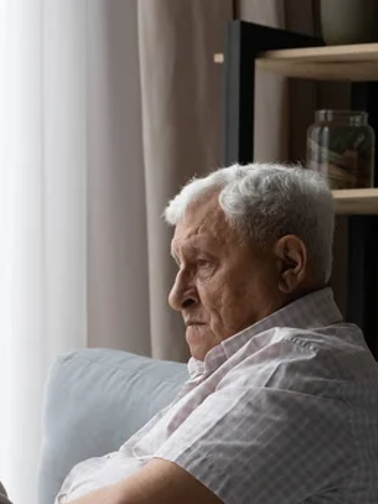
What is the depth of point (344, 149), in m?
3.02
